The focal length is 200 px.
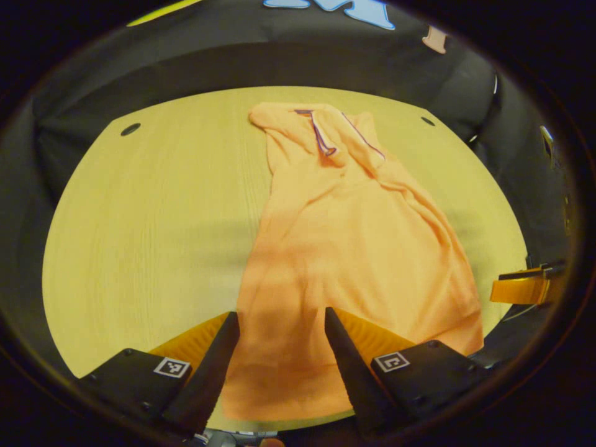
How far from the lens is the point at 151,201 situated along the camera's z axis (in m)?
0.224

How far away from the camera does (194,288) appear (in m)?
0.174

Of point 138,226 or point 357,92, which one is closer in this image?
point 138,226

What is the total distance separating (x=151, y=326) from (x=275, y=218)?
19.9cm

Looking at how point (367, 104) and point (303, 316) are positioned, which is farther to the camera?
point (367, 104)

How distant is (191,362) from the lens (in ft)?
0.206

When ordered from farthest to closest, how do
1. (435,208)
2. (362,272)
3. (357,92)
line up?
1. (357,92)
2. (435,208)
3. (362,272)

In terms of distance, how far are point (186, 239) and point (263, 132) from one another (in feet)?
0.852

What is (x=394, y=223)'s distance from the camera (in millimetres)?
238

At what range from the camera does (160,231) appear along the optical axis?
0.201m

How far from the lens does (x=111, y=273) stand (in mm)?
159

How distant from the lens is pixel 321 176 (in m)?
0.261

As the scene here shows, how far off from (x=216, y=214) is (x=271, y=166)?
112mm

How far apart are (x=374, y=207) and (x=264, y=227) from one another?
5.65 inches

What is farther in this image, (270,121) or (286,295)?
(270,121)

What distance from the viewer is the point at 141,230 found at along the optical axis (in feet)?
0.648

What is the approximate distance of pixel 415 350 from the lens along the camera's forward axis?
64 mm

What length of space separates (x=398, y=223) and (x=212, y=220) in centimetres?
23.3

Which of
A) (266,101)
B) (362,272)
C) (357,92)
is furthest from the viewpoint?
(357,92)

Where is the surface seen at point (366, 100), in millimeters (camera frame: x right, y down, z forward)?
(236, -452, 501)

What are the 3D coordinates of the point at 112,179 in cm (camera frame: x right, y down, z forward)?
(-34.3, -10.0, 24.2)

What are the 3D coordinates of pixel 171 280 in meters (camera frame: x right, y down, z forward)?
(-0.134, 0.070, 0.173)

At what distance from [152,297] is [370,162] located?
1.166ft
